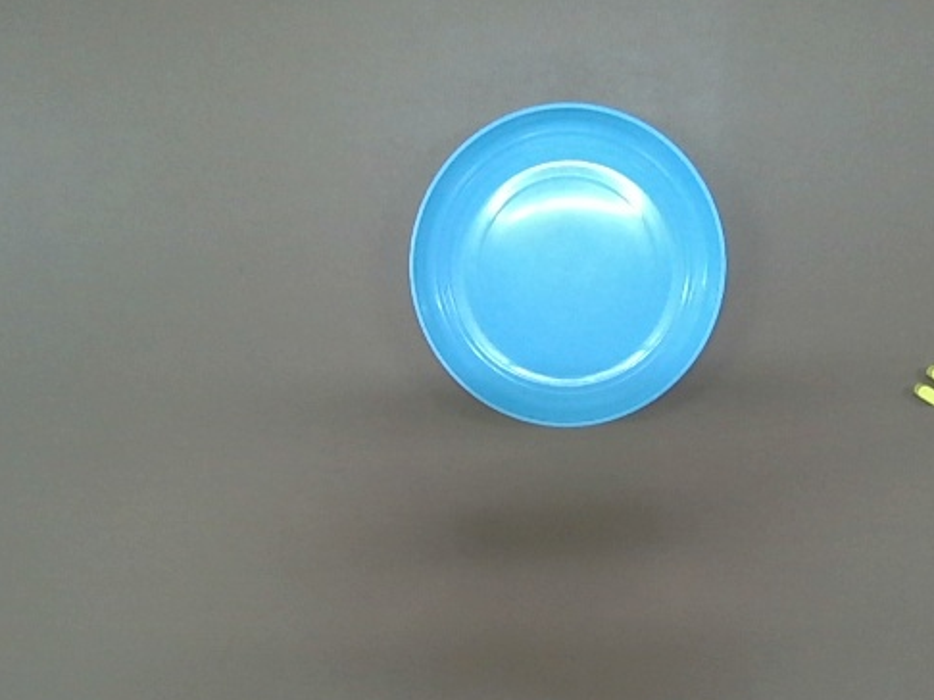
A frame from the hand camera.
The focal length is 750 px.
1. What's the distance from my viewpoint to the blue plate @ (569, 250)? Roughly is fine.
Roughly 48 cm from the viewpoint.
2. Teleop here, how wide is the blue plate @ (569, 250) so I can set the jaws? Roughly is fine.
Around 20 cm, I'd say.
